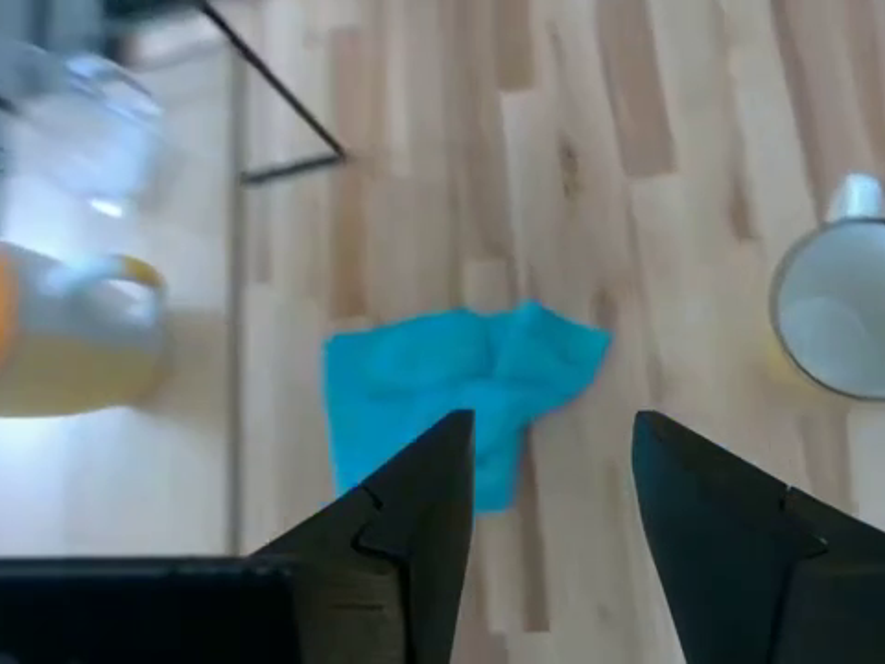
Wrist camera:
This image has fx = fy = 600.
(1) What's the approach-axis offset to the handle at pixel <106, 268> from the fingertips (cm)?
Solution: 20.7 cm
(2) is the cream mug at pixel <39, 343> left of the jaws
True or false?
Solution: true
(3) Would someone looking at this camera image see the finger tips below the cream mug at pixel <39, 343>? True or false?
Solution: true
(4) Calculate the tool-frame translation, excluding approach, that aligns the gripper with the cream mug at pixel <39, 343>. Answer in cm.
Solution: 23.1 cm left, then 4.2 cm down
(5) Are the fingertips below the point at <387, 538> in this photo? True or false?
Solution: false
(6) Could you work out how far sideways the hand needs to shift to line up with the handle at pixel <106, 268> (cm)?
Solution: 22.3 cm left
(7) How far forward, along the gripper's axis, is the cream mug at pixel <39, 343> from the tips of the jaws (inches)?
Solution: 6.4 in
